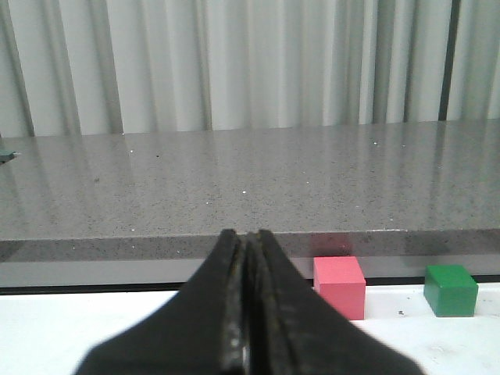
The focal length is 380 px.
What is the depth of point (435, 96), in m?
1.119
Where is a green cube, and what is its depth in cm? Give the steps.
Pixel: (450, 289)
Edges: (451, 265), (451, 316)
Size in pixels = 316 - 265 = 51 px
Physical size ≈ 6.6 cm
Distance = focal length * physical size / size in pixels = 380 * 6.6 / 51 = 49.2 cm
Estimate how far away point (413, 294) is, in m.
0.561
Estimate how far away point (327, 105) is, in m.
1.133
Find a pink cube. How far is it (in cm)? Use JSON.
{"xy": [339, 279], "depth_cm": 50.4}
